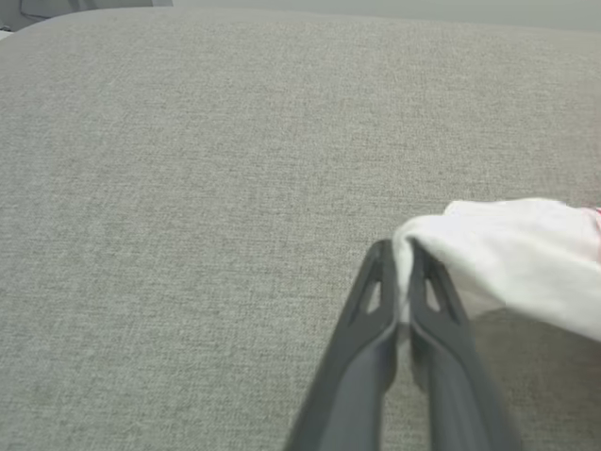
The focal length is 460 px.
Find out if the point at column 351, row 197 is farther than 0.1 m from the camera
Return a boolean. True
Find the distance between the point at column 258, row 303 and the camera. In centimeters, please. 18.7
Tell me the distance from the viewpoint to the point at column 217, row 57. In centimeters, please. 32.6
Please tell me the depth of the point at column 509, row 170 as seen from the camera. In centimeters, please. 22.4
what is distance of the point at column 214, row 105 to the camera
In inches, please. 11.1
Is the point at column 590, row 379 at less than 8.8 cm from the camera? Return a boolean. False
